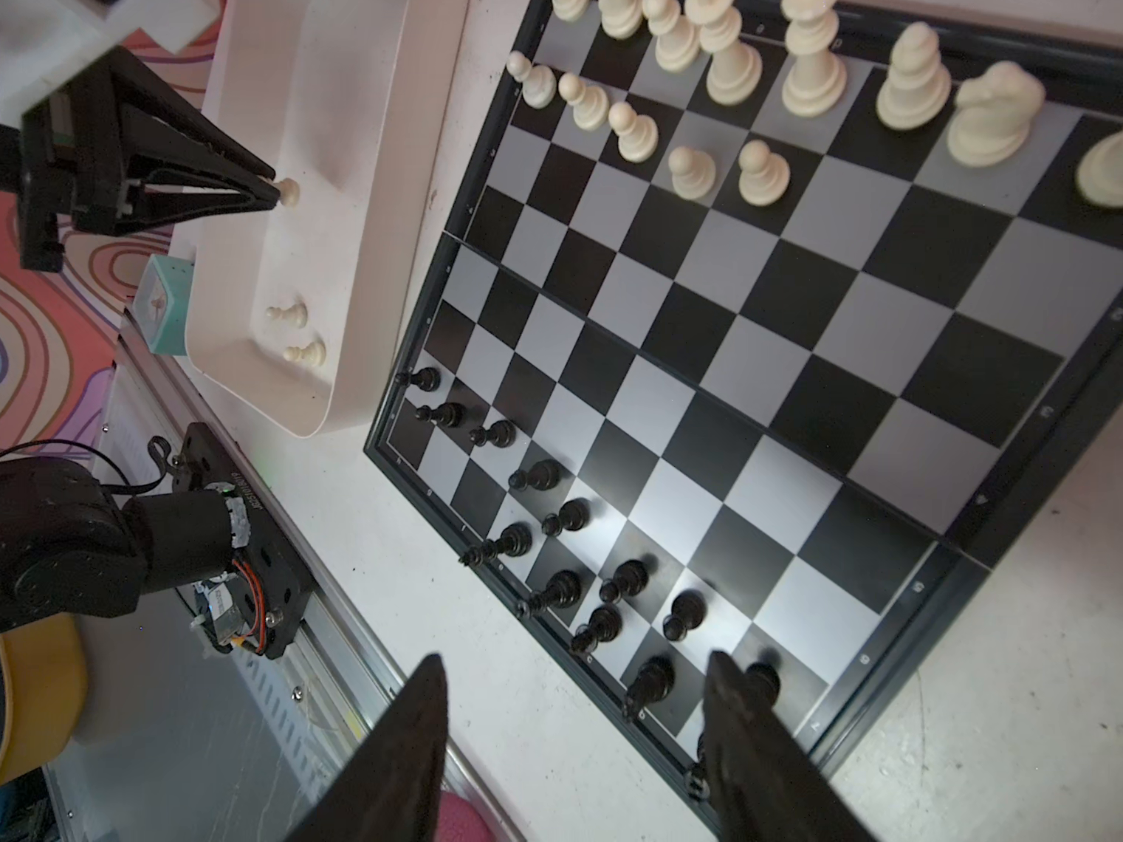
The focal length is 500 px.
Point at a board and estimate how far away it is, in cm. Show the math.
Pixel: (813, 385)
Opposite edges: (548, 105), (1051, 489)
Span in pixels = √((1051 − 548)² + (489 − 105)²) = 633 px
True span ≈ 21.9 cm
Distance from the camera = focal length × true span / span in pixels = 500 × 21.9 / 633 = 17.3 cm
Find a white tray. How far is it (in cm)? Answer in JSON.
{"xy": [340, 34], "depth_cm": 33.5}
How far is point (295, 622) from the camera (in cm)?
34.6
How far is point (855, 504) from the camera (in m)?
0.156
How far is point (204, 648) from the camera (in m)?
0.417
